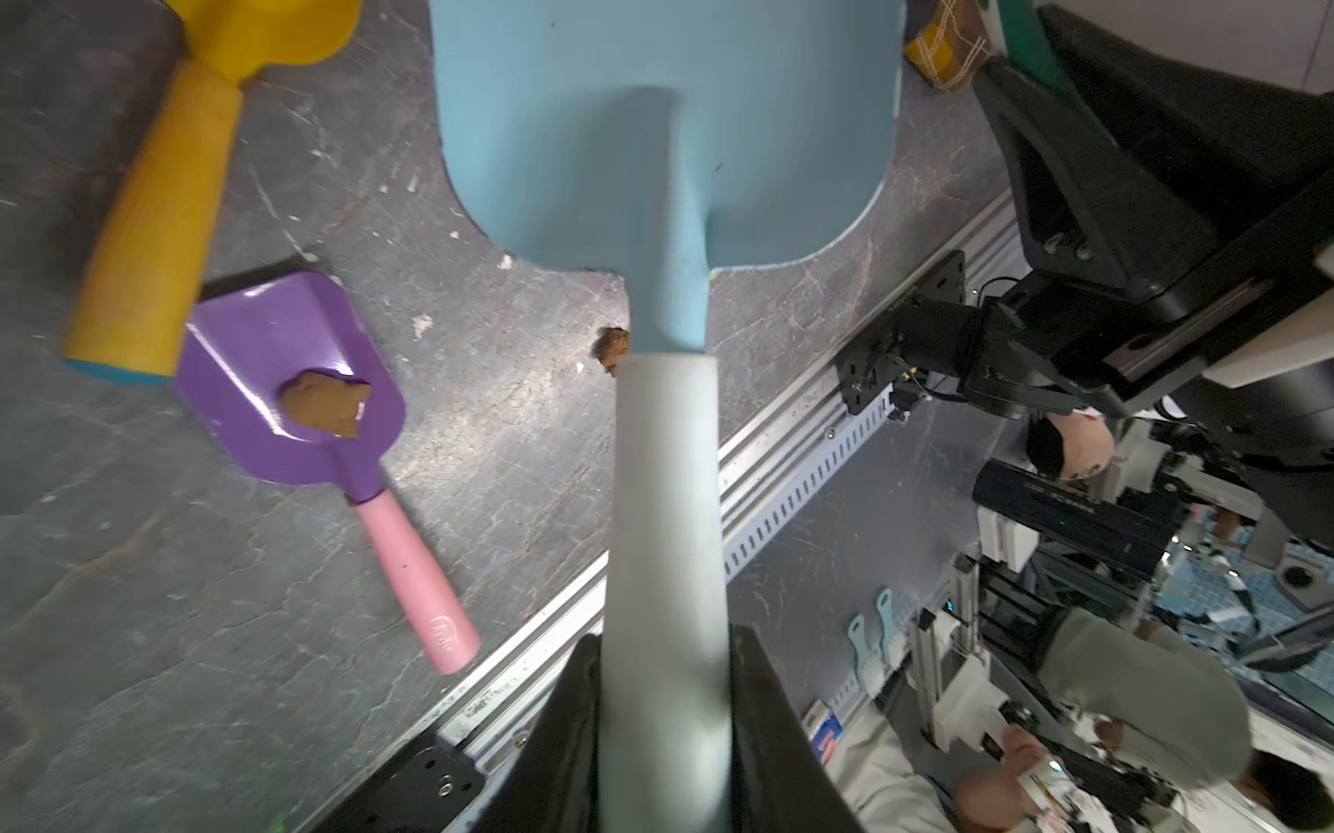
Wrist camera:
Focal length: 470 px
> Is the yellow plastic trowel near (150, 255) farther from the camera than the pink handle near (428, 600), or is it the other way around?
The pink handle.
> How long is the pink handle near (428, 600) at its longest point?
3.8 inches.
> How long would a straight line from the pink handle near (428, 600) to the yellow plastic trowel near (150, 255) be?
6.7 inches.
